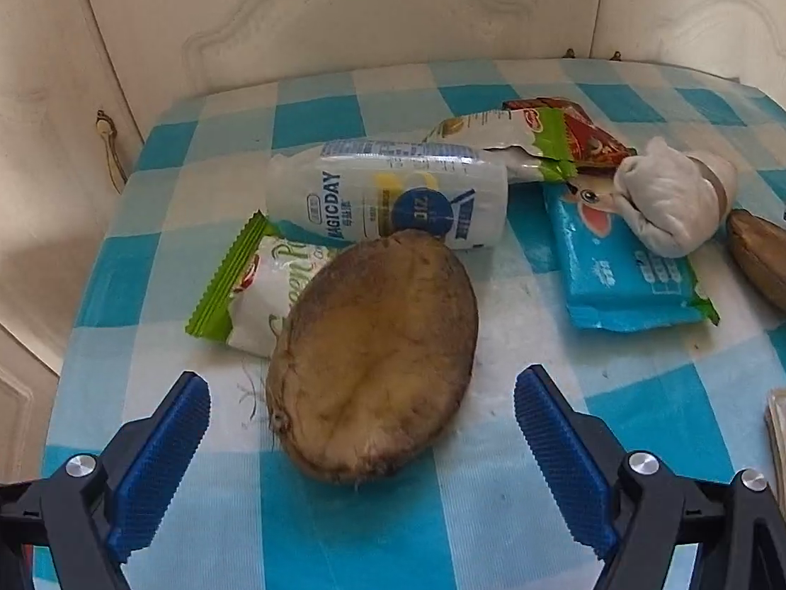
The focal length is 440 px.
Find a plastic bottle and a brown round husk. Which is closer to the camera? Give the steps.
Plastic bottle: at (341, 190), depth ~ 16.0 cm
Brown round husk: at (373, 356), depth ~ 12.6 cm
Comparison: 12.6 < 16.0
Closer to the camera: brown round husk
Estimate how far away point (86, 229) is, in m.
0.404
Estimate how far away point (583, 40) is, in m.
0.304
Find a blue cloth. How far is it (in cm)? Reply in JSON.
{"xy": [432, 589], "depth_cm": 9.7}
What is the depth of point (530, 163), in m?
0.177
